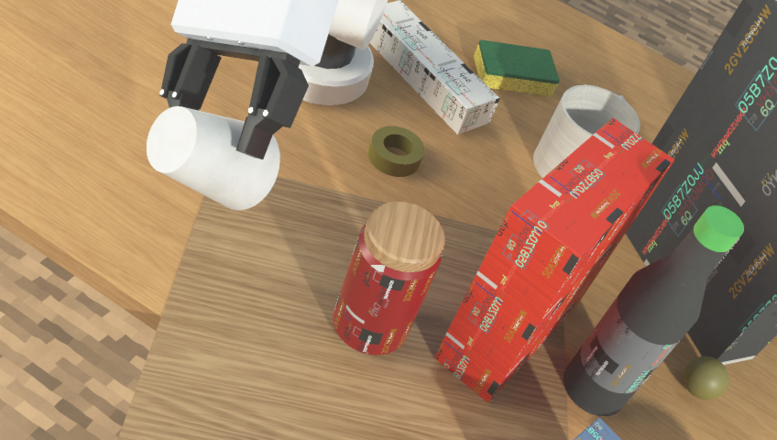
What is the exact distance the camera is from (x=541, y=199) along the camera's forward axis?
64.2 centimetres

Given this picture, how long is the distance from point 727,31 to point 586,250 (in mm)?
300

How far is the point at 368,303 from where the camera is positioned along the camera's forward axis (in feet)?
2.328

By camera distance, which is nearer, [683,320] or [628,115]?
[683,320]

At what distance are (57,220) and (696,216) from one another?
0.593 metres

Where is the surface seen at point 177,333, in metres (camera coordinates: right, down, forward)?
(-0.176, 0.094, 0.732)

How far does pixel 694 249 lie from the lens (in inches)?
25.34

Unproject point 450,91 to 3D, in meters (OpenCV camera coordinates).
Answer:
(0.068, -0.142, 0.973)

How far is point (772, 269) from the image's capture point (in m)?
0.764

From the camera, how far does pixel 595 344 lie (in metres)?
0.742

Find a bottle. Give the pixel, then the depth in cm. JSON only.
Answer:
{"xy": [649, 317], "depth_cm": 68.0}

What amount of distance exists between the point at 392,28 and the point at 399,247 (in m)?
0.427

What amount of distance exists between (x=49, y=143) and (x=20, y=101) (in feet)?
0.210

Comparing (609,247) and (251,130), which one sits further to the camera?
(609,247)

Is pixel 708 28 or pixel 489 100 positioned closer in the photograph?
pixel 489 100

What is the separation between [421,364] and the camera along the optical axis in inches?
30.31

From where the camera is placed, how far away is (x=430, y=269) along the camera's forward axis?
690 millimetres

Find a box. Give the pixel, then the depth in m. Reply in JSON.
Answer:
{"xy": [550, 255], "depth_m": 0.630}

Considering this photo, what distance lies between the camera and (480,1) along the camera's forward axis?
3.877 feet
